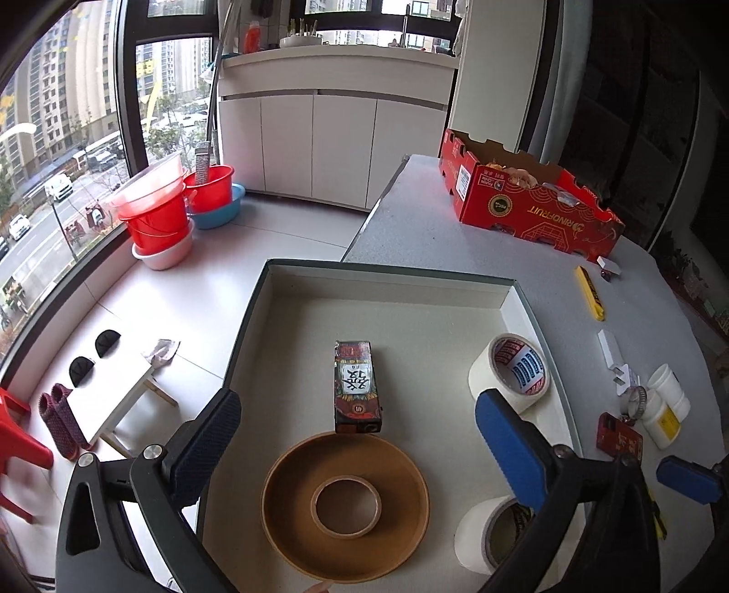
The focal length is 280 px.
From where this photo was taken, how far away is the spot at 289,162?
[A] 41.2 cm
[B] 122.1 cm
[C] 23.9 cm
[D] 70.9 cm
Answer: B
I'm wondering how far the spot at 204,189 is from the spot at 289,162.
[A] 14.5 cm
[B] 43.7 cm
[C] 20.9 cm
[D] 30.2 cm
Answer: B
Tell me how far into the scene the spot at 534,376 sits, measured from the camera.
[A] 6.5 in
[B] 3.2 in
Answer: A
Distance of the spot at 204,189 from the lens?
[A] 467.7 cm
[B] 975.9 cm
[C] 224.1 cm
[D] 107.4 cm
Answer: D
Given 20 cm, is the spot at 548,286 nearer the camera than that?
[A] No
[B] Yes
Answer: A
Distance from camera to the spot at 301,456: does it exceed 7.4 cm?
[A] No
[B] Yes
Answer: B
